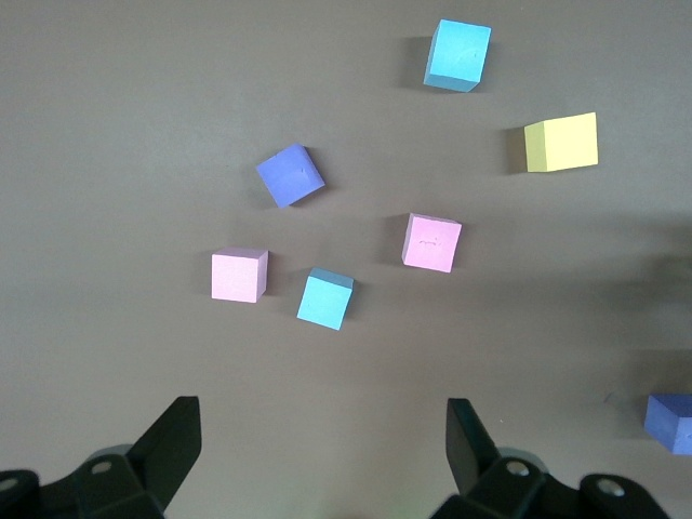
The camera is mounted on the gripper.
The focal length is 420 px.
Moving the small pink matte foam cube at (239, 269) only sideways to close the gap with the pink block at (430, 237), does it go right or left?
right

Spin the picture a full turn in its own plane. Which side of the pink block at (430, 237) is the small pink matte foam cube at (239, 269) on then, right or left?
left

